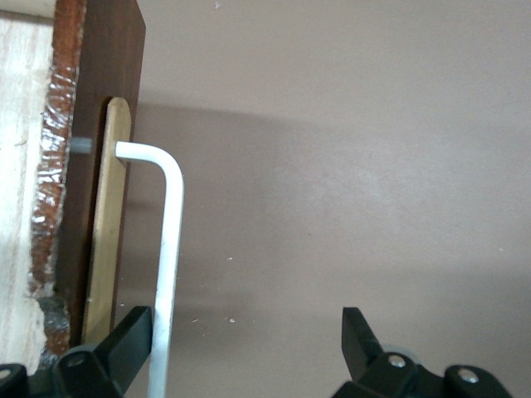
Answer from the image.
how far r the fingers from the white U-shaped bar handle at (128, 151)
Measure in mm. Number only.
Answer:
102
